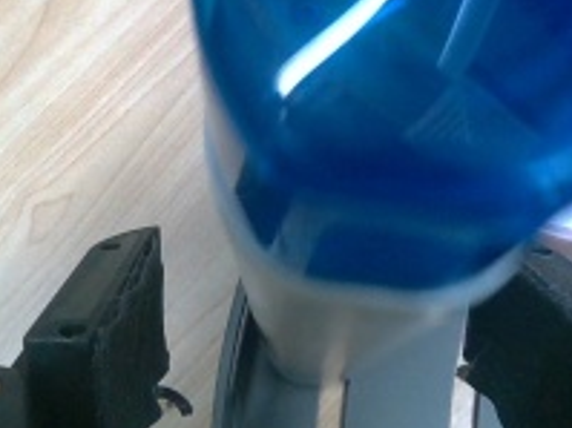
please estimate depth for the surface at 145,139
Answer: I'd estimate 220 mm.
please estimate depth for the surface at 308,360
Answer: I'd estimate 178 mm.
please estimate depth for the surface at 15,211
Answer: I'd estimate 212 mm.
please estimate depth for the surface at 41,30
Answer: I'd estimate 234 mm.
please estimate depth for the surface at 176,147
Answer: I'd estimate 218 mm.
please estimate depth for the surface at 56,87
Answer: I'd estimate 227 mm.
